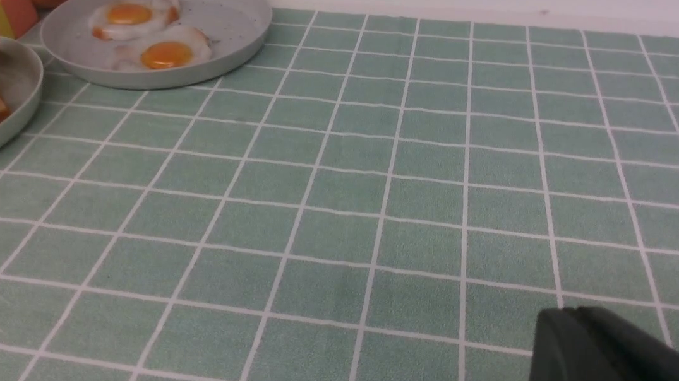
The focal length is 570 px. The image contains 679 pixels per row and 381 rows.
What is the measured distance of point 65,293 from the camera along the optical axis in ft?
0.952

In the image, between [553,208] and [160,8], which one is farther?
[160,8]

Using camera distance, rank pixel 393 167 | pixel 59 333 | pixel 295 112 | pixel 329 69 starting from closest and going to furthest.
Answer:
1. pixel 59 333
2. pixel 393 167
3. pixel 295 112
4. pixel 329 69

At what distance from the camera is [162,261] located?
306mm

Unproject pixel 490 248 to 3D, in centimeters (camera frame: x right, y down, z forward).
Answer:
(8.3, 3.2, 31.2)

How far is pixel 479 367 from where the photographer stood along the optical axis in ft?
0.839

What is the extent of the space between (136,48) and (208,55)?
6.2 cm

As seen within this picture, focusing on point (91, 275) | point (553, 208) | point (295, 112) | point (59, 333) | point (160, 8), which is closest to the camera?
point (59, 333)

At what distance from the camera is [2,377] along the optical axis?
0.832 feet

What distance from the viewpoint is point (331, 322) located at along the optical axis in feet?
0.902

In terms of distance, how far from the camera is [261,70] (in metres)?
0.463

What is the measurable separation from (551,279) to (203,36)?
1.094 feet

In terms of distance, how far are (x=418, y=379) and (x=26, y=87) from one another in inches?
13.92

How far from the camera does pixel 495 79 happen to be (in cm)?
45.2

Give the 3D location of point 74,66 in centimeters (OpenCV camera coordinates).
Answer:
(-19.8, -9.2, 43.6)

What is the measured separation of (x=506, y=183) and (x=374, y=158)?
85 millimetres

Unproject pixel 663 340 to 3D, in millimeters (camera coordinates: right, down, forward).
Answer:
(152, 71, 266)

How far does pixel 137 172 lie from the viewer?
364mm

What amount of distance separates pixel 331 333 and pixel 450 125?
7.63 inches

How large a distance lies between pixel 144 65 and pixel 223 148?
12.0 cm

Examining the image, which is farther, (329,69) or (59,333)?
(329,69)

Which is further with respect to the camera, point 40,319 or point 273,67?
point 273,67

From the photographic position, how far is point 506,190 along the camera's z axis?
1.147 feet
